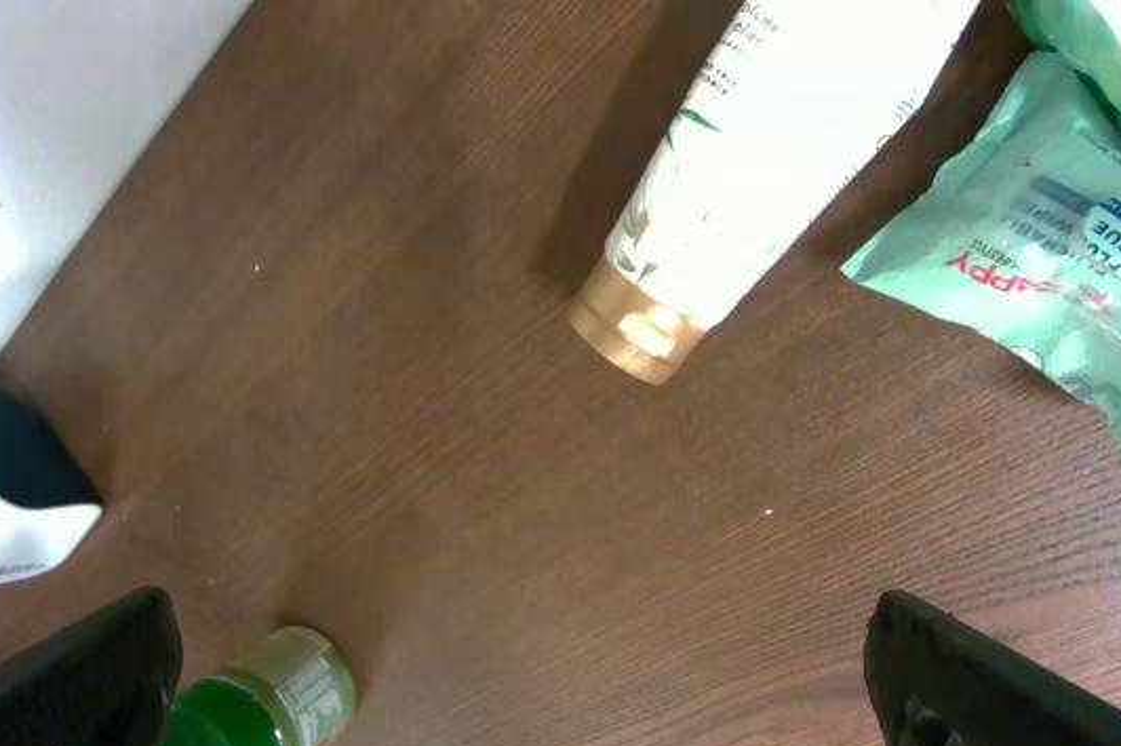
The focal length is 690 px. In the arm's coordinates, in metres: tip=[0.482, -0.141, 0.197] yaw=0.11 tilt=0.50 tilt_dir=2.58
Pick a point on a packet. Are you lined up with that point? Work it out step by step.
Packet: pixel (1037, 251)
Going straight down, the gripper lands at: (712, 408)
Offset right in the image ≈ 0.094 m
Offset up in the image ≈ 0.059 m
Image right, in the arm's axes = (cos(yaw), sin(yaw)) = (cos(0.11), sin(0.11)) = (0.994, 0.110)
Image up, in the arm's axes = (-sin(yaw), cos(yaw)) = (-0.110, 0.994)
Move = offset right × image right + offset up × image up = 0.094 × (0.994, 0.110) + 0.059 × (-0.110, 0.994) = (0.087, 0.069) m
Goal = tip + move = (0.482, -0.141) + (0.087, 0.069) = (0.569, -0.072) m
Distance to move = √(0.087² + 0.069²) = 0.111 m
Lined up (within 0.02 m)? 0.111 ≥ 0.02, so no
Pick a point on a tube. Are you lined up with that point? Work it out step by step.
Tube: pixel (822, 66)
Going straight down, the gripper lands at: (712, 408)
Offset right in the image ≈ 0.035 m
Offset up in the image ≈ 0.116 m
Image right, in the arm's axes = (cos(yaw), sin(yaw)) = (cos(0.11), sin(0.11)) = (0.994, 0.110)
Image up, in the arm's axes = (-sin(yaw), cos(yaw)) = (-0.110, 0.994)
Move = offset right × image right + offset up × image up = 0.035 × (0.994, 0.110) + 0.116 × (-0.110, 0.994) = (0.022, 0.119) m
Goal = tip + move = (0.482, -0.141) + (0.022, 0.119) = (0.504, -0.022) m
Distance to move = √(0.022² + 0.119²) = 0.121 m
Lined up (within 0.02 m)? 0.121 ≥ 0.02, so no
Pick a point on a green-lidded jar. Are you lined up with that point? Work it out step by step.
Green-lidded jar: pixel (270, 707)
Going straight down, the gripper lands at: (712, 408)
Offset right in the image ≈ -0.188 m
Offset up in the image ≈ -0.148 m
Image right, in the arm's axes = (cos(yaw), sin(yaw)) = (cos(0.11), sin(0.11)) = (0.994, 0.110)
Image up, in the arm's axes = (-sin(yaw), cos(yaw)) = (-0.110, 0.994)
Move = offset right × image right + offset up × image up = -0.188 × (0.994, 0.110) + (-0.148) × (-0.110, 0.994) = (-0.171, -0.168) m
Goal = tip + move = (0.482, -0.141) + (-0.171, -0.168) = (0.311, -0.309) m
Distance to move = √((-0.171)² + (-0.168)²) = 0.240 m
Lined up (within 0.02 m)? 0.240 ≥ 0.02, so no
